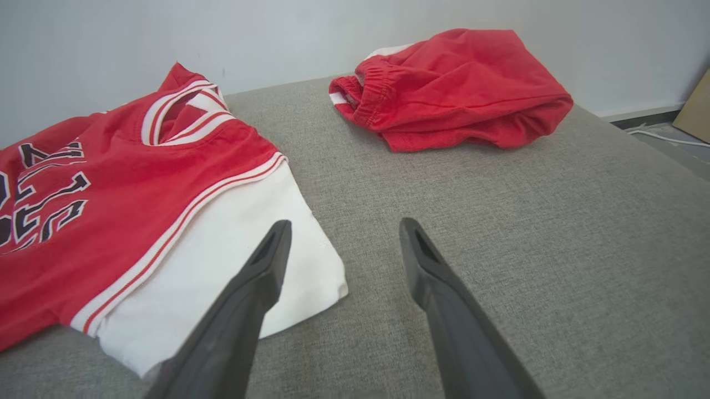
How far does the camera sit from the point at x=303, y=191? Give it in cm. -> about 19.8 cm
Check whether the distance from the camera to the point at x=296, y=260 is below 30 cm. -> yes
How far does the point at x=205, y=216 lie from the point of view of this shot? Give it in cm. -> about 17.7 cm
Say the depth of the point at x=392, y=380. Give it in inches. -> about 4.7 in
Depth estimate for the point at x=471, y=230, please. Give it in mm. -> about 166 mm
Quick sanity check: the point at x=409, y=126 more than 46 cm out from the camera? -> no
